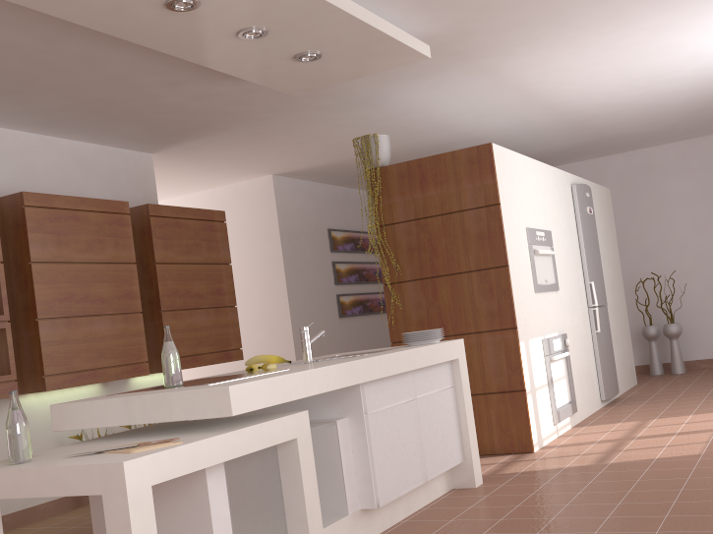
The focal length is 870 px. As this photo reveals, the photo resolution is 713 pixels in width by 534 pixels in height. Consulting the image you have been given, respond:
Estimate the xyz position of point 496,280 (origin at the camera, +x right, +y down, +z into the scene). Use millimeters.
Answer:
(898, 89, 5584)

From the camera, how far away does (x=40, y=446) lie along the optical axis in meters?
5.54

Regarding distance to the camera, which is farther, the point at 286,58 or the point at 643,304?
the point at 643,304

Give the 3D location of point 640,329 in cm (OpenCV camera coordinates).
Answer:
(319, 71, 971)

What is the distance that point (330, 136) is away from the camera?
7.10m

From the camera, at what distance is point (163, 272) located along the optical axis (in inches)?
246

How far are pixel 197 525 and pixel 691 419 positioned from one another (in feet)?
13.7

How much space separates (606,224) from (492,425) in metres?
3.55

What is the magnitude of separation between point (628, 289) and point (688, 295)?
25.4 inches

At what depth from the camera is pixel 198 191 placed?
881cm

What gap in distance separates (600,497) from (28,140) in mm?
4234

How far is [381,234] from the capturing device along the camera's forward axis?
5.97m

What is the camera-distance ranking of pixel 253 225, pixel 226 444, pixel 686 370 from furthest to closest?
pixel 686 370, pixel 253 225, pixel 226 444

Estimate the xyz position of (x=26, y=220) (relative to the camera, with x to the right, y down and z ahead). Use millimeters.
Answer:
(-1964, -273, 5251)

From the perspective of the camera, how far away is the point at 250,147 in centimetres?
712

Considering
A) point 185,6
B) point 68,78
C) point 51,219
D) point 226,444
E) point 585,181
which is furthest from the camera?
point 585,181

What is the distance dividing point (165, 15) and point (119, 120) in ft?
7.25

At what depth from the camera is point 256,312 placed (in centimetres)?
852

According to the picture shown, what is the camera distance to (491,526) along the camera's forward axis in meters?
3.74

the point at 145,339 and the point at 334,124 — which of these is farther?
the point at 334,124

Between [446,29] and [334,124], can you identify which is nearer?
[446,29]

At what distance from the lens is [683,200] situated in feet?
31.2

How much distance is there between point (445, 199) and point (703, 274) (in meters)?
4.88
